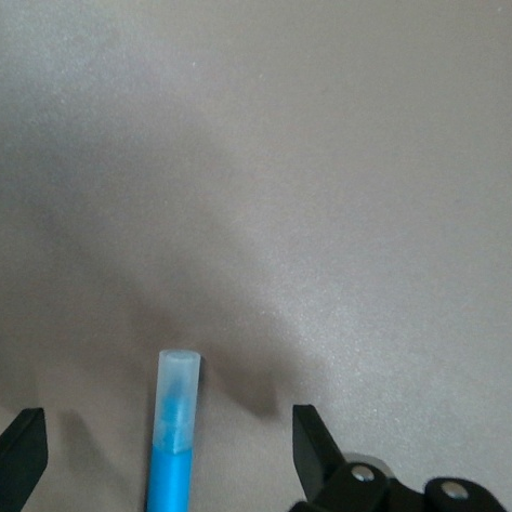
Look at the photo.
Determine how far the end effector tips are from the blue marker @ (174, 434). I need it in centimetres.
1.2 centimetres
